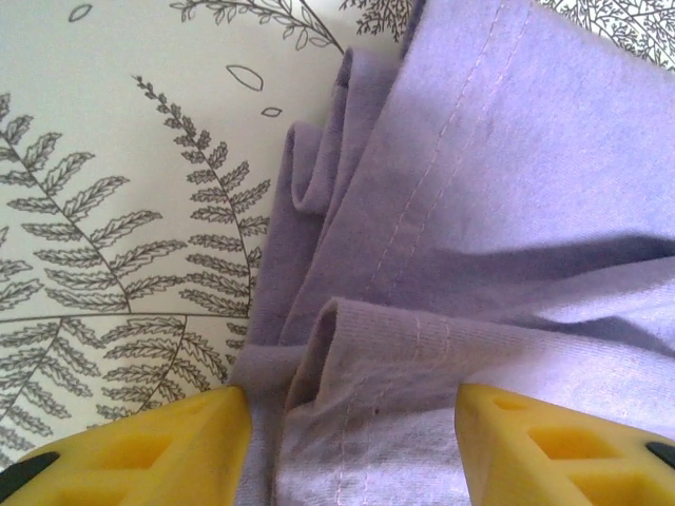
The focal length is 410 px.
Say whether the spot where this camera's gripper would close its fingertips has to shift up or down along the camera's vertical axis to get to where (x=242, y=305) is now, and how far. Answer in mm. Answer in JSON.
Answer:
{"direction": "up", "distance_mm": 23}

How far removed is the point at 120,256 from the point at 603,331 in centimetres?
11.8

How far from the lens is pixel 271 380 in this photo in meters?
0.09

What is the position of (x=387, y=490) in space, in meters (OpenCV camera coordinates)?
(0.011, 0.058, 0.099)

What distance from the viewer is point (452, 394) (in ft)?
0.32

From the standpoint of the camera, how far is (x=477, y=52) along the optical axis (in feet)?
0.29

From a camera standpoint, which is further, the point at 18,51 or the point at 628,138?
the point at 628,138

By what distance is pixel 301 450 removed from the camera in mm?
92

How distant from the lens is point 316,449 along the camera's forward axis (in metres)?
0.09

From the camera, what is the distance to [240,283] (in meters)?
0.09

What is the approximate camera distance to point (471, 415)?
0.08m

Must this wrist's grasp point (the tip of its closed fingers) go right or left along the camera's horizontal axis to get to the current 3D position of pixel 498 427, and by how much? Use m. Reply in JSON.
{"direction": "right", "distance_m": 0.025}

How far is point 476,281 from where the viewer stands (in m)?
0.10

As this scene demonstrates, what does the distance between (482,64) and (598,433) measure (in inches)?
2.95

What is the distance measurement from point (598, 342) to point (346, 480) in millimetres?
70

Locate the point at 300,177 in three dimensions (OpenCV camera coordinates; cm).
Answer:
(-0.9, -1.7, 9.3)

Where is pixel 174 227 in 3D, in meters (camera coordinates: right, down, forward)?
(-0.036, -0.006, 0.089)

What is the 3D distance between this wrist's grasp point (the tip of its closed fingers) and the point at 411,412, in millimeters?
15

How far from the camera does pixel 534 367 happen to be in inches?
3.79

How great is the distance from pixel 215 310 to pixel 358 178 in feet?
0.14

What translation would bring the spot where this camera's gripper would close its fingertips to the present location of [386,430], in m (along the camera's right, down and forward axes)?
(0.009, 0.007, 0.002)

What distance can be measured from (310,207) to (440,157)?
3.1 centimetres

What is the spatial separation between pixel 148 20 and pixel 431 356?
0.09m
